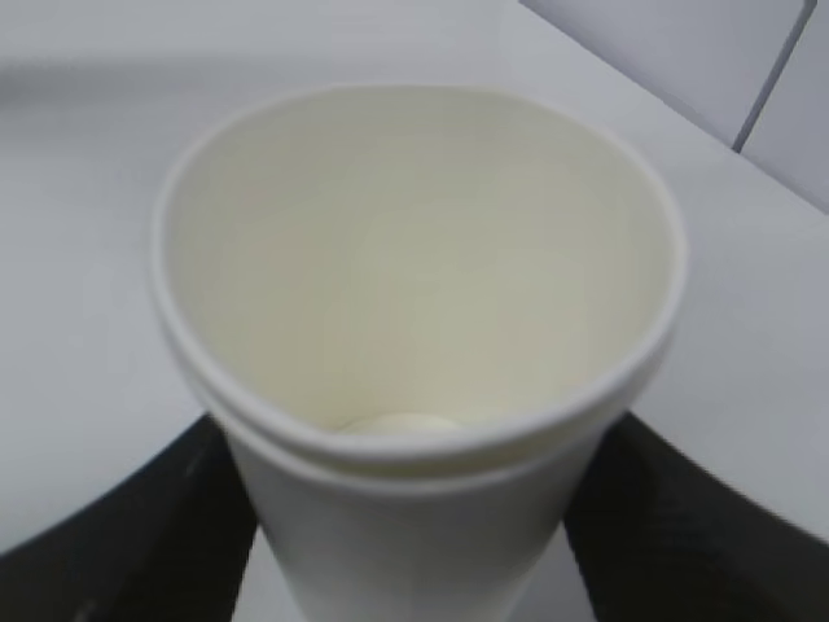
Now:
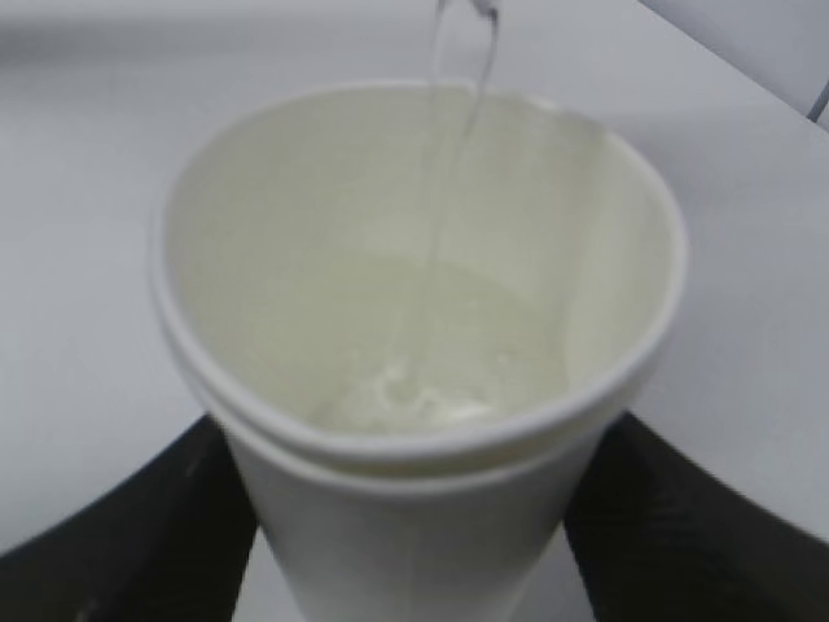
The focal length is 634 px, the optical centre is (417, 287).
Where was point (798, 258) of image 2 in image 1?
[719, 279]
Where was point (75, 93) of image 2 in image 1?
[25, 131]
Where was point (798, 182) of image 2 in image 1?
[722, 208]
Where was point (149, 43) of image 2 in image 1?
[101, 81]
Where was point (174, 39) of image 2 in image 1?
[126, 77]
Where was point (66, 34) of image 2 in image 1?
[18, 73]
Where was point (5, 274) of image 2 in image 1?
out of view
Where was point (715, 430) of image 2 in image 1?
hidden
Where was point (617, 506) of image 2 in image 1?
on the gripper
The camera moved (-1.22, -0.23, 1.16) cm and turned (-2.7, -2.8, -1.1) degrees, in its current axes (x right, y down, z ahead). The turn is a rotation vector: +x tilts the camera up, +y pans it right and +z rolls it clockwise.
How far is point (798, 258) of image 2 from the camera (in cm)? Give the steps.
Same point in image 1: (719, 279)
Lens distortion: small
Corrected for the turn = (719, 279) rotated by (2.7, 2.8, 1.1) degrees = (759, 255)
Disparity in x = 759 - 798 = -39 px
Pixels from centre = 759 - 417 = 342 px
Depth = (focal length × move right - pixels from centre × move ahead) / disparity = (634 × (-1.22) - 342 × 1.16) / (-39) = (-773.48 - 396.72) / (-39) = -1170.2 / (-39) = 30.0 cm
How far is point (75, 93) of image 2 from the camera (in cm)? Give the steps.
Same point in image 1: (25, 131)
Lens distortion: small
Corrected for the turn = (25, 131) rotated by (2.7, 2.8, 1.1) degrees = (65, 97)
Disparity in x = 65 - 75 = -10 px
Pixels from centre = 65 - 417 = -352 px
Depth = (focal length × move right - pixels from centre × move ahead) / disparity = (634 × (-1.22) - (-352) × 1.16) / (-10) = (-773.48 - (-408.32)) / (-10) = -365.16 / (-10) = 36.5 cm
